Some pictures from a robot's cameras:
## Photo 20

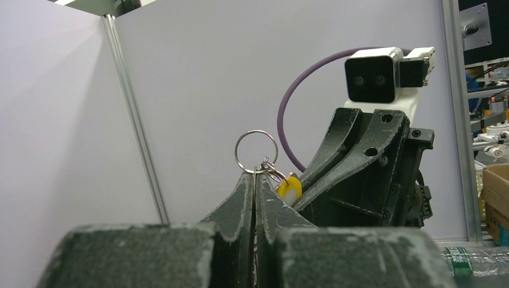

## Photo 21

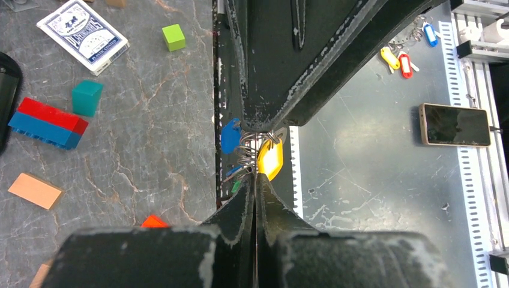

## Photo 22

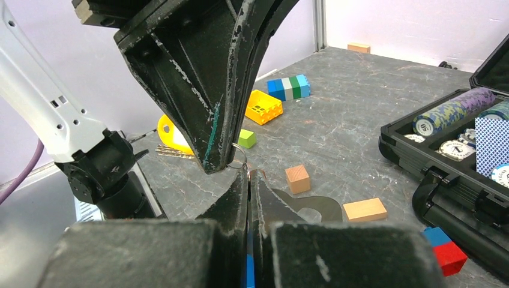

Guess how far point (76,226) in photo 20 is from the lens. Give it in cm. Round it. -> 72cm.
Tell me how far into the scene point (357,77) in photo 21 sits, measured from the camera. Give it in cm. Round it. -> 47cm.
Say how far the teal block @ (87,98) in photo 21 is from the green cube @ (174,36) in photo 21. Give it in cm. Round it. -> 14cm.
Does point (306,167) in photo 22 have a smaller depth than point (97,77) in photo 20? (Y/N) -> Y.
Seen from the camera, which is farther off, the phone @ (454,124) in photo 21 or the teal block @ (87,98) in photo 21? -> The phone.
